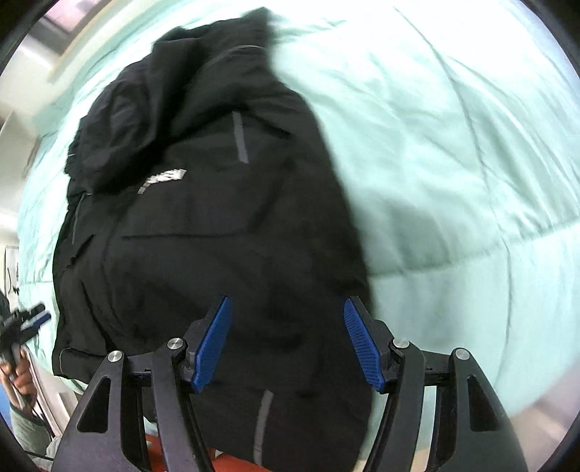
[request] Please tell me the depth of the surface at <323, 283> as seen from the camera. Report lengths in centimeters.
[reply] 15.5 cm
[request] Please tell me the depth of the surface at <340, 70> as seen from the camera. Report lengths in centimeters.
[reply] 17.3 cm
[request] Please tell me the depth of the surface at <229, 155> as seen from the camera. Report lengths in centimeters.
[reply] 18.5 cm
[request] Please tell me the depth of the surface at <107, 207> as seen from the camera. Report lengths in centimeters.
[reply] 22.0 cm
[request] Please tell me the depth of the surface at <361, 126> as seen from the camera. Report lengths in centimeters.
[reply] 16.6 cm
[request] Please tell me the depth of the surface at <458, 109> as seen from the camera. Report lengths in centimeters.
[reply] 12.1 cm
